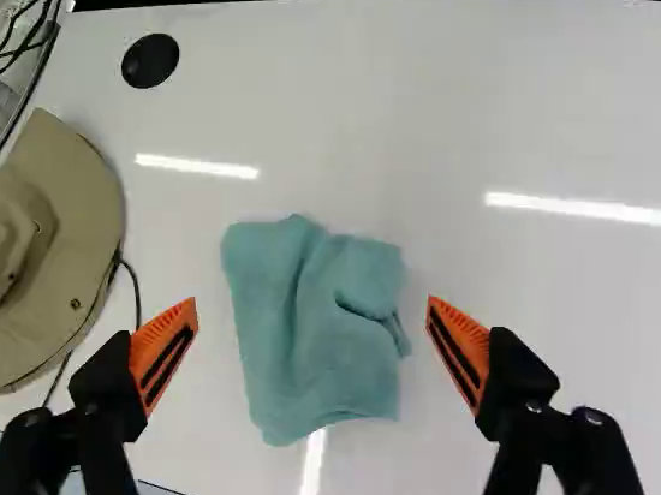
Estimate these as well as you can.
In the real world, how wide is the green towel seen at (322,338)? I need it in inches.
5.7
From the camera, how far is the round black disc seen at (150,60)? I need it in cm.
40.3
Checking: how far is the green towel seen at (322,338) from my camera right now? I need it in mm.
236
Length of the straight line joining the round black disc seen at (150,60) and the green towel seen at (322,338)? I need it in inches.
17.4
